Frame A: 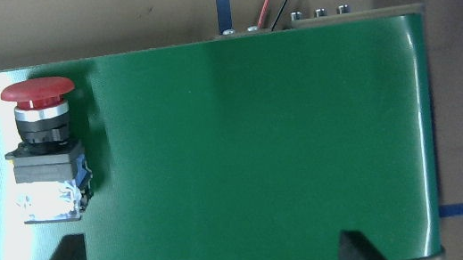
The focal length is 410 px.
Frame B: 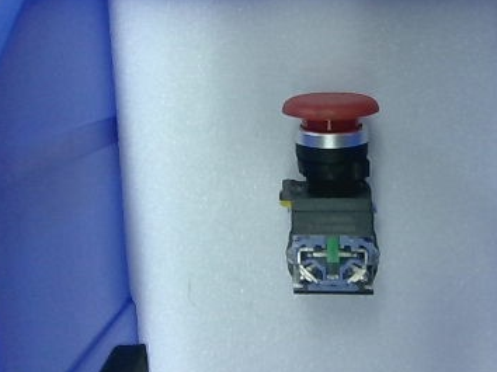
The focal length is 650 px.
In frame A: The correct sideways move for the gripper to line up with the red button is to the left.
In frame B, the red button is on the right.
